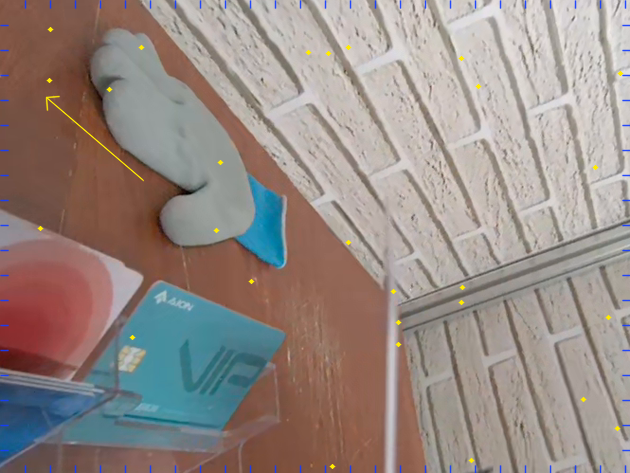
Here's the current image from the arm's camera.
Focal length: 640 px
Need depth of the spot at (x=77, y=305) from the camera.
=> ~18.9 centimeters
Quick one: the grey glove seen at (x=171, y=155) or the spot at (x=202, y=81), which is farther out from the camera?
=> the spot at (x=202, y=81)
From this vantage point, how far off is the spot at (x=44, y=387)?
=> ~17.2 centimeters
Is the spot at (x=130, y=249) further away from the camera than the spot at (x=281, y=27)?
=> nope
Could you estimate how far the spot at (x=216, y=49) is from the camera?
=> ~56.3 centimeters
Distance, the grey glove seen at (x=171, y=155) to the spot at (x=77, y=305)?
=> ~26.5 centimeters
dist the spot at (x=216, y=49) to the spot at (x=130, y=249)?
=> ~23.3 centimeters
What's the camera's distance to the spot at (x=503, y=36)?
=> ~57.8 centimeters
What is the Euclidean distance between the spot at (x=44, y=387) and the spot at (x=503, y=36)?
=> ~51.9 centimeters
